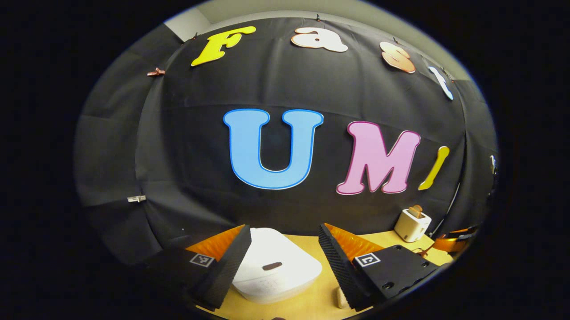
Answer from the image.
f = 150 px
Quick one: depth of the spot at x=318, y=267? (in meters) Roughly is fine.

0.26

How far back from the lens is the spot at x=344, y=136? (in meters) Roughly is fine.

0.44

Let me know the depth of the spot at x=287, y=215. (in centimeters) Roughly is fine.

57

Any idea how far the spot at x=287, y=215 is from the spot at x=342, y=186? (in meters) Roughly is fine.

0.26

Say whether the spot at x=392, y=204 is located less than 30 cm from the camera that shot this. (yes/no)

no

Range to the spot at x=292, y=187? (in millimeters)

518

